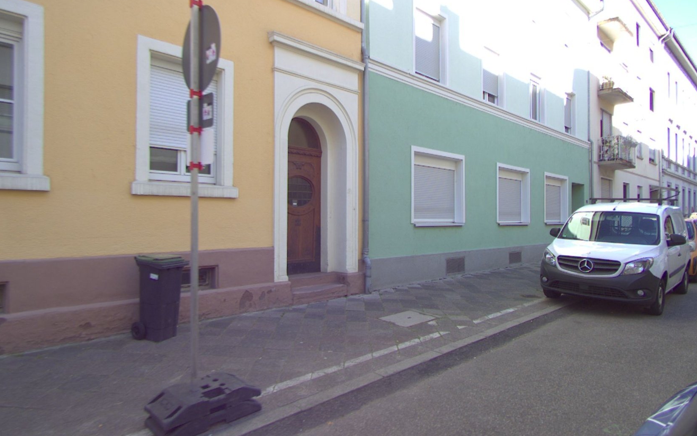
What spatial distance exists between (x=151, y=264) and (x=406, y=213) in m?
5.47

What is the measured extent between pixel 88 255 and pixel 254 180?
96.1 inches

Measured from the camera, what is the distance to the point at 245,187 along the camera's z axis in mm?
6166

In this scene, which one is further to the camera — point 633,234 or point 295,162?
point 633,234

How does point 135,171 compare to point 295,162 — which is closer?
point 295,162

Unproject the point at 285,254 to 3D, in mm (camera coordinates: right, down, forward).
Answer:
(-1110, 621, 7307)

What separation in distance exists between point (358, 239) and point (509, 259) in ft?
20.2

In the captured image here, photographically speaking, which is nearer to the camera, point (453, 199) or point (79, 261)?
point (79, 261)

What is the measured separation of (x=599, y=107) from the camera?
1820 cm

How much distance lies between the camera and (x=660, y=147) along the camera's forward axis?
26.6 metres

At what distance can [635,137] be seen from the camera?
73.0 feet

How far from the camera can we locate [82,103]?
463 centimetres

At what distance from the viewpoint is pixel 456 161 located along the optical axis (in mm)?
10576

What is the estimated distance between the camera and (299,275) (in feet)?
23.4

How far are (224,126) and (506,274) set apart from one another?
769 cm

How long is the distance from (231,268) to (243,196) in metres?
1.02

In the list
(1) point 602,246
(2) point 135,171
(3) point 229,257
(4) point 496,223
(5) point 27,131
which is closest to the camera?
(5) point 27,131

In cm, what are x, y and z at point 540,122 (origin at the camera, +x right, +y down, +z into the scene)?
(610, -295, 1376)

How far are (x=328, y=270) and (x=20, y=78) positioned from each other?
5.26 meters

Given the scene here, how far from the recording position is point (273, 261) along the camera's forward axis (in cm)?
643

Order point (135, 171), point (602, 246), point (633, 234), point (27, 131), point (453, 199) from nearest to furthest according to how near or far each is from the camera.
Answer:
1. point (27, 131)
2. point (602, 246)
3. point (135, 171)
4. point (633, 234)
5. point (453, 199)

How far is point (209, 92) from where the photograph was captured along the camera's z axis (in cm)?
298

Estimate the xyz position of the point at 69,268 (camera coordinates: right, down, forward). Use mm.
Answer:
(-3099, 543, 4485)
